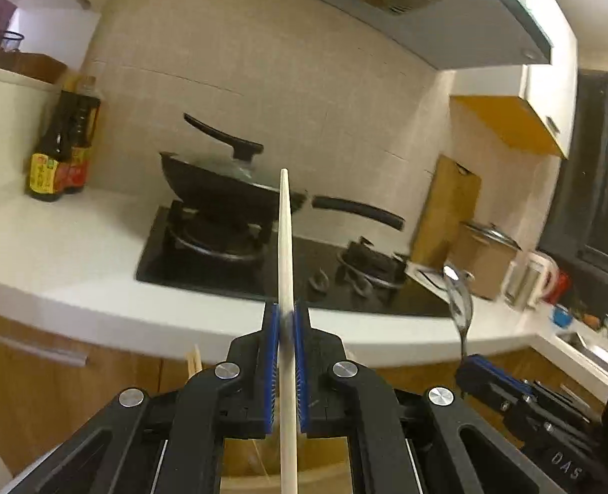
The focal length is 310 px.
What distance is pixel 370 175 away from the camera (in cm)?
103.5

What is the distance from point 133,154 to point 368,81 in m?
0.780

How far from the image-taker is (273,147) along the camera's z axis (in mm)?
884

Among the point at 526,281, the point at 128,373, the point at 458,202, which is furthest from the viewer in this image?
the point at 458,202

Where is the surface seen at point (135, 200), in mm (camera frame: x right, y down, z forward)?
(-450, -121, 727)

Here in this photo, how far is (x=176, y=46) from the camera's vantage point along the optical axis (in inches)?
26.46

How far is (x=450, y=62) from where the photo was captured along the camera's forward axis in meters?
0.887

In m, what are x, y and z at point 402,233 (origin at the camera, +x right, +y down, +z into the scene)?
(0.390, -0.050, 1.175)

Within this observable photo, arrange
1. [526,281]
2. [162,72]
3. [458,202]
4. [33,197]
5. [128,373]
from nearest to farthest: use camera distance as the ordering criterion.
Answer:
[128,373] → [33,197] → [162,72] → [526,281] → [458,202]

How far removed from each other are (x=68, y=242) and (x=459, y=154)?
1.355 metres

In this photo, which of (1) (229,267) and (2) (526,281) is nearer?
(1) (229,267)

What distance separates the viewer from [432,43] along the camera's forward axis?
81.5 cm

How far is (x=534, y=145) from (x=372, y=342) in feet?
4.207

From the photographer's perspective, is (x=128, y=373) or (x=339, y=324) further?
(x=339, y=324)

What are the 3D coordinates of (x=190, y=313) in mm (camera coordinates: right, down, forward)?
(-141, 84, 361)

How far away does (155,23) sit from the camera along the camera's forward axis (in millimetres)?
620

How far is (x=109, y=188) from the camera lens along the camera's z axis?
2.444 ft

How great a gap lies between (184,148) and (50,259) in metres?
0.558

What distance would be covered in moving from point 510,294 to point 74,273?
4.379 ft

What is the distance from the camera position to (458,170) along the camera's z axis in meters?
1.165

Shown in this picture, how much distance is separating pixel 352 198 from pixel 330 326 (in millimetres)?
663

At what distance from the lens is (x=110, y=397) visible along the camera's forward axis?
1.105 feet
